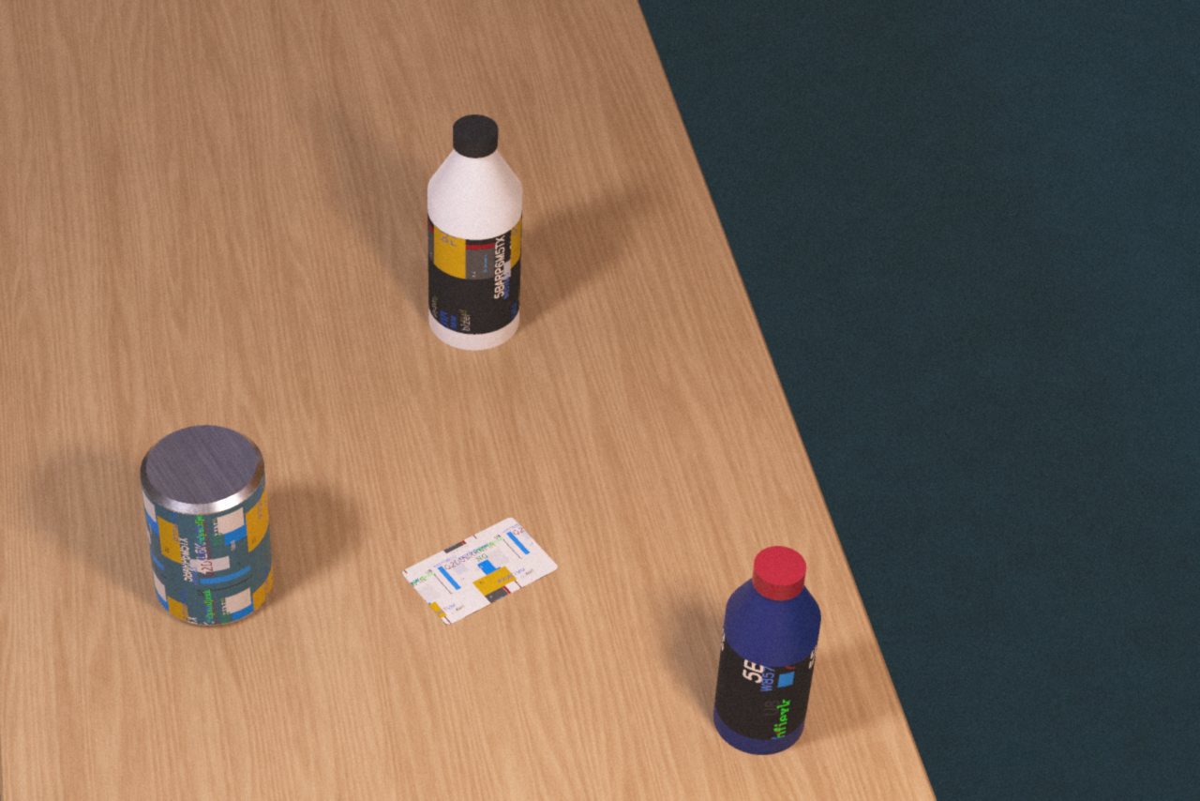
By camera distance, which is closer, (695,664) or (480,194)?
(695,664)

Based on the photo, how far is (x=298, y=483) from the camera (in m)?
1.60

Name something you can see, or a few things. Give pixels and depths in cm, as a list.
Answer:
- bottle (474, 240): 163.1 cm

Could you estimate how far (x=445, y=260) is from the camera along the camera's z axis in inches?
65.02

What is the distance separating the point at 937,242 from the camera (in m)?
3.11

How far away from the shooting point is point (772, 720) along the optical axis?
1438 millimetres

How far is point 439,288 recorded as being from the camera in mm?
1675

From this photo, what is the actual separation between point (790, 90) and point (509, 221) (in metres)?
1.74

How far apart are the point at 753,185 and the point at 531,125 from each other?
1316 mm

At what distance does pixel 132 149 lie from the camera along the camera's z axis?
184.4cm

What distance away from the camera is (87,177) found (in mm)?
1818

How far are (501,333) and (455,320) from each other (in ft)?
0.12

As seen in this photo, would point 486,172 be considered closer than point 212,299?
Yes

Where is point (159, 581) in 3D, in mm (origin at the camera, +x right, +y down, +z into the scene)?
(-271, 111, 1502)

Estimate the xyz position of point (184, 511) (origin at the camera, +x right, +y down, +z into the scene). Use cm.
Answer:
(-24.5, 6.6, 143.9)

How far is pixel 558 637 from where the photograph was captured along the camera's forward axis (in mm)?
1520

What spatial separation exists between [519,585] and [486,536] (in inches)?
1.84

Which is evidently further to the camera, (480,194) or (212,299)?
(212,299)
